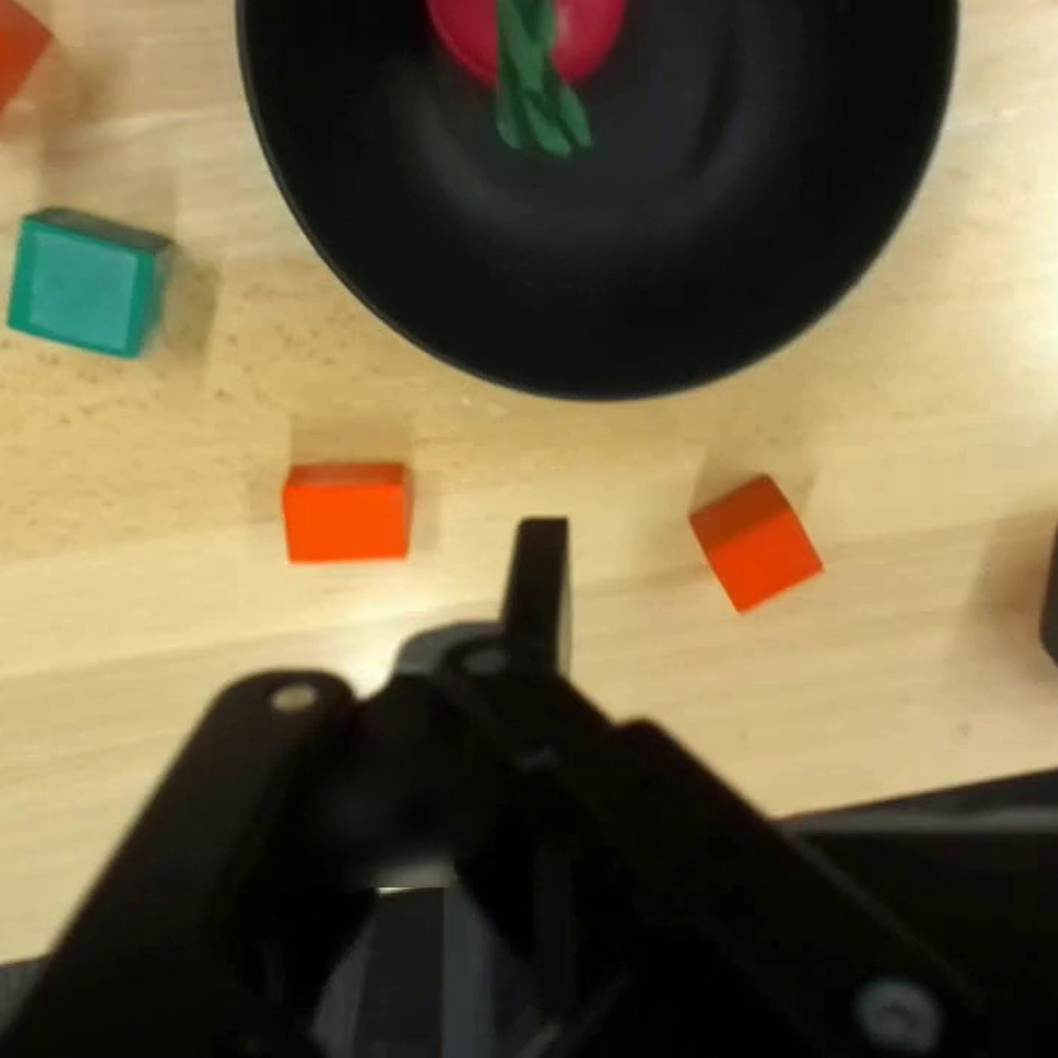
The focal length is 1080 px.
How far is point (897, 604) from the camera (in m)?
0.412
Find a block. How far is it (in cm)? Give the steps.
Pixel: (83, 287)
Opposite edges: (73, 348), (108, 219)
Apparent size = sqrt((108 - 73)^2 + (348 - 219)^2) = 134 px
Actual size ≈ 3.7 cm
Depth = focal length * actual size / apparent size = 1080 * 3.7 / 134 = 29.8 cm
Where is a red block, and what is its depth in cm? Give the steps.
Pixel: (756, 545)
Opposite edges: (728, 496), (782, 592)
Apparent size = sqrt((782 - 728)^2 + (592 - 496)^2) = 110 px
Actual size ≈ 3.9 cm
Depth = focal length * actual size / apparent size = 1080 * 3.9 / 110 = 38.3 cm
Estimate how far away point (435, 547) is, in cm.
37.2
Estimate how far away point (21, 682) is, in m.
0.371
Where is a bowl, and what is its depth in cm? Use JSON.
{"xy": [638, 279], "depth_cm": 32.5}
